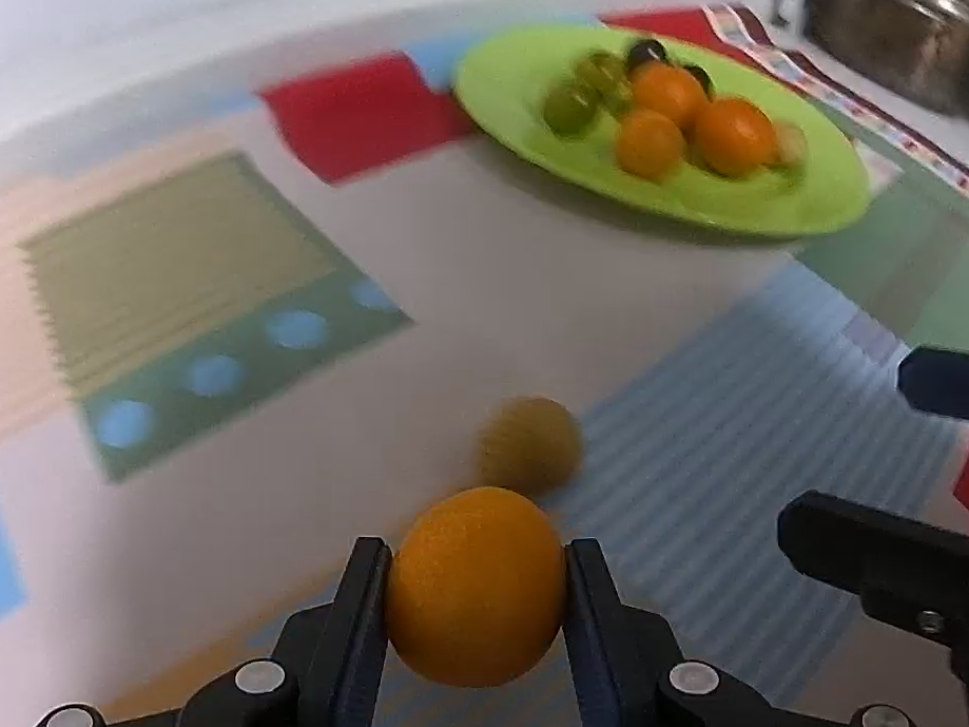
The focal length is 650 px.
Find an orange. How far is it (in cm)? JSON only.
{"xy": [473, 607], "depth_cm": 9.7}
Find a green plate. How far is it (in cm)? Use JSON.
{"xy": [503, 82], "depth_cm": 29.4}
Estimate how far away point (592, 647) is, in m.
0.086
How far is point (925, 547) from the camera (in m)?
0.091
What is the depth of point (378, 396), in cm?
18.4
